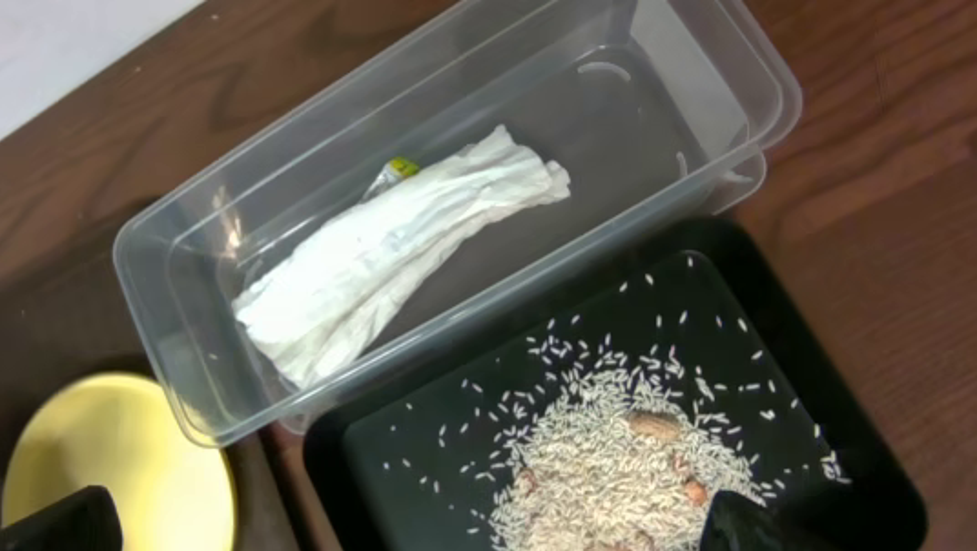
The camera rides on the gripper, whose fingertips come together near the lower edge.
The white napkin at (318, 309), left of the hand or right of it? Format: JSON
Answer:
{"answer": "left"}
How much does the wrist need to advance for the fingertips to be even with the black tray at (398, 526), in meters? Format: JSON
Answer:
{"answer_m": 0.209}
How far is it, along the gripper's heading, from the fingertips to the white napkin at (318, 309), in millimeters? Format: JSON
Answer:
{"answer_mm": 250}
